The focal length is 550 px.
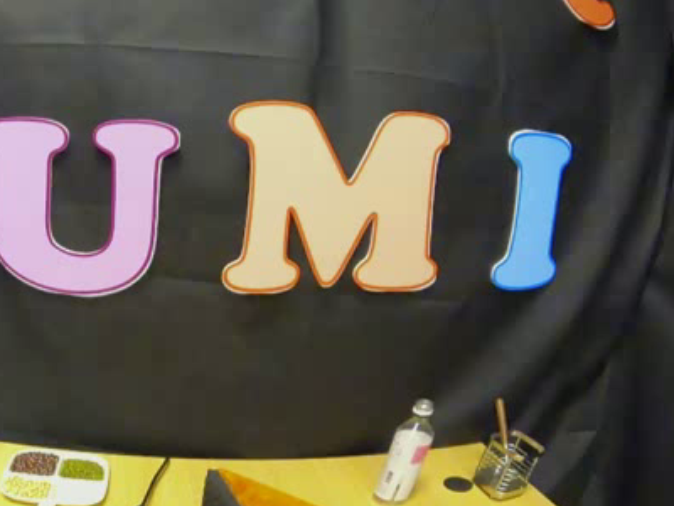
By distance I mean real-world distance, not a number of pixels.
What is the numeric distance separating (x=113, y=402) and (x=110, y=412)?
2.0 centimetres

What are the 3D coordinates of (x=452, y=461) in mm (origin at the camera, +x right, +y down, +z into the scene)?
(241, 392, 881)

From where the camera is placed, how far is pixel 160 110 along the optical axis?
689mm

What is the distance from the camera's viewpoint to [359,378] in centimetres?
83.0

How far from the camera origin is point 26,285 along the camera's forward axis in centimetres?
67.1

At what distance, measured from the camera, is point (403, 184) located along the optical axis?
2.626 ft

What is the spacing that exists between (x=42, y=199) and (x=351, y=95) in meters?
0.480

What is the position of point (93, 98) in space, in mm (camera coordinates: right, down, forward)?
(-322, -247, 661)

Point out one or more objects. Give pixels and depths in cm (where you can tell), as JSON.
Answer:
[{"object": "glass", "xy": [506, 464]}, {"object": "small bottle", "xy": [405, 454], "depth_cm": 69.0}]

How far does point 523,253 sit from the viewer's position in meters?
0.858

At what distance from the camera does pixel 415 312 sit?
2.745ft

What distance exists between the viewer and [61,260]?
674 mm

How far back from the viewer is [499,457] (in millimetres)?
782

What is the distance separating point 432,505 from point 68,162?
0.785 m

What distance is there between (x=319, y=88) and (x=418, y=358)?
480 mm
